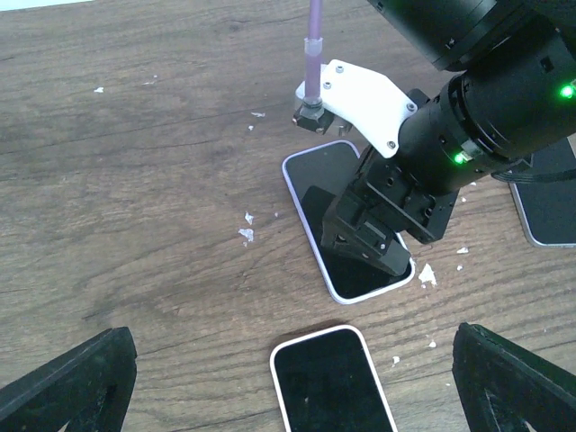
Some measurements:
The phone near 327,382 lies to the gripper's right.
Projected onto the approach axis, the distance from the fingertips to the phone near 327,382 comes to 114 mm.
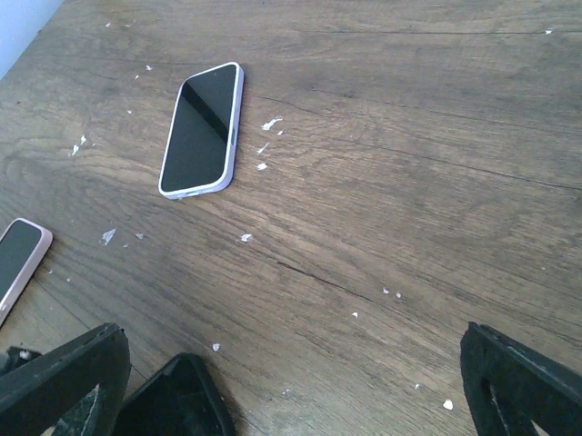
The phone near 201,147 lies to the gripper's left.
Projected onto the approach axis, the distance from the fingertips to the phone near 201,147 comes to 259 mm.
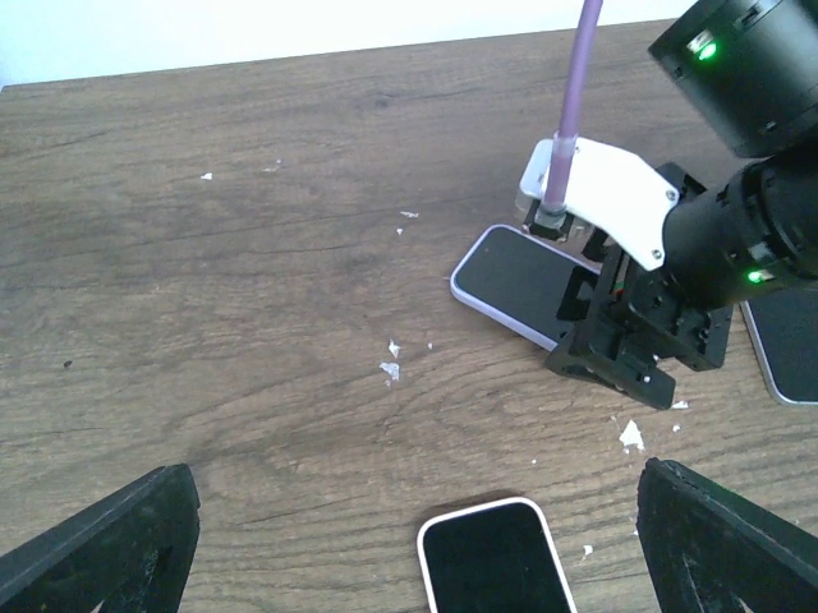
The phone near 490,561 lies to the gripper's right.
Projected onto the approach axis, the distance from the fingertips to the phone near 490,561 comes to 121 mm.
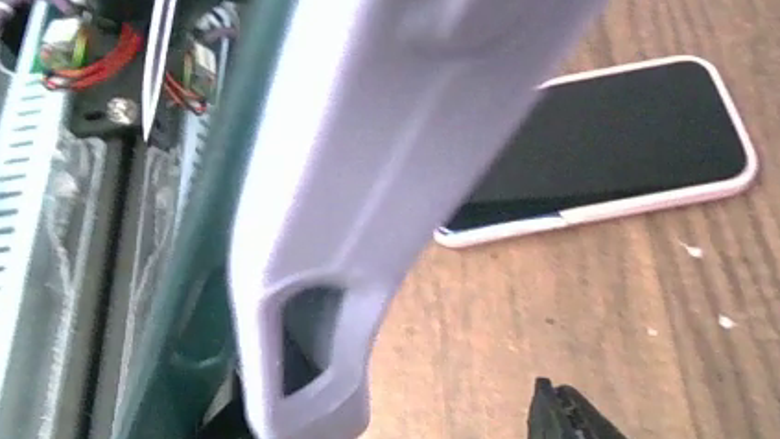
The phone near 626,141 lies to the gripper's right.
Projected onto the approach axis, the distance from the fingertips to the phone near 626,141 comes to 240 mm.
